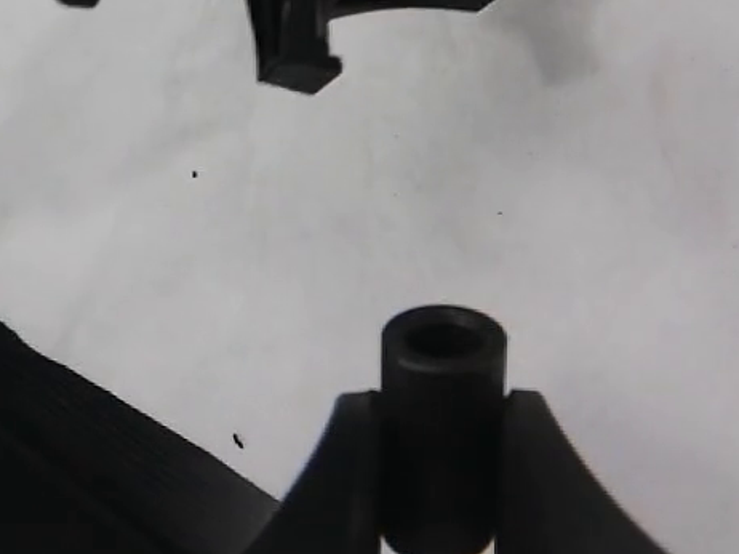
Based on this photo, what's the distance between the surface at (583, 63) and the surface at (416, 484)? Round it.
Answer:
I get 27cm.
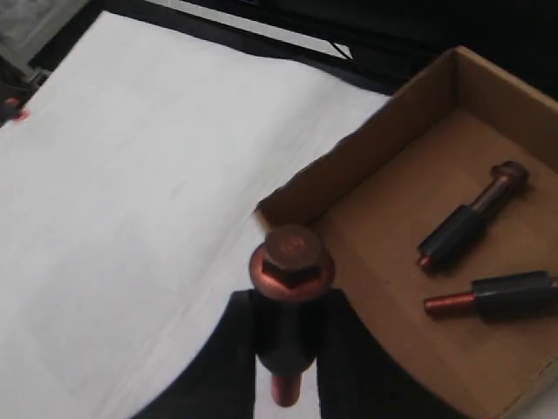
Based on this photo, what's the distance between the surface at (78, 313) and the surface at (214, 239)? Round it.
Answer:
I get 13cm.
